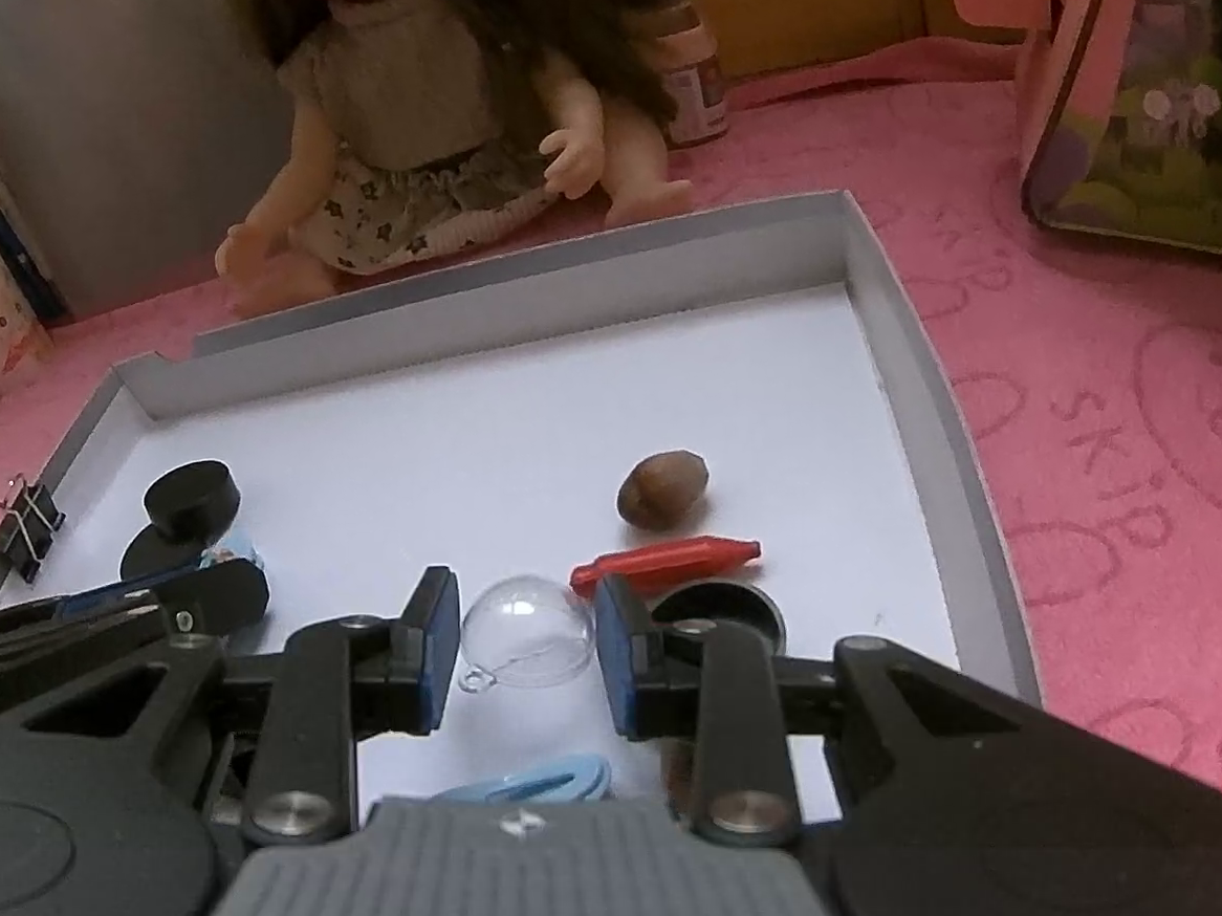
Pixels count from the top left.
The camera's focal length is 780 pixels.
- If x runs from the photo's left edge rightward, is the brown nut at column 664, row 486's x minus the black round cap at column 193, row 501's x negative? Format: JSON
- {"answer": "no"}
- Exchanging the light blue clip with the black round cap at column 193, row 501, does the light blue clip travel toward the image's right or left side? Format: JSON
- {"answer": "left"}
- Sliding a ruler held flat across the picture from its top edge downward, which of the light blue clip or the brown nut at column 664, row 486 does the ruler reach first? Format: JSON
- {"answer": "the brown nut"}
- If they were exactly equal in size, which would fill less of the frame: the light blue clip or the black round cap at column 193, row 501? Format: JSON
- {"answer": "the black round cap"}
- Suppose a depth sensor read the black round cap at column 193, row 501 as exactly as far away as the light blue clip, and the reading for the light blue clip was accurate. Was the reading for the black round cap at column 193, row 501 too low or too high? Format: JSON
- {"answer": "too low"}
